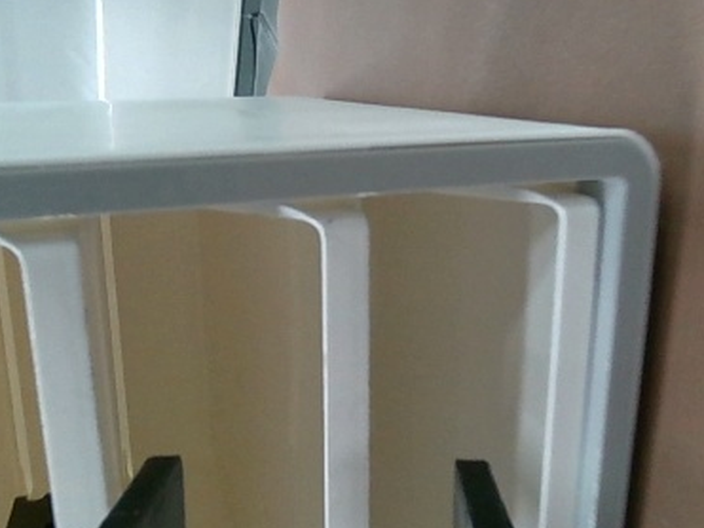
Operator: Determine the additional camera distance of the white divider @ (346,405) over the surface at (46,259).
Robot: 33 mm
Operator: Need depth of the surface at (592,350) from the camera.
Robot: 210 mm
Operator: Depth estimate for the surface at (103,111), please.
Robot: 315 mm
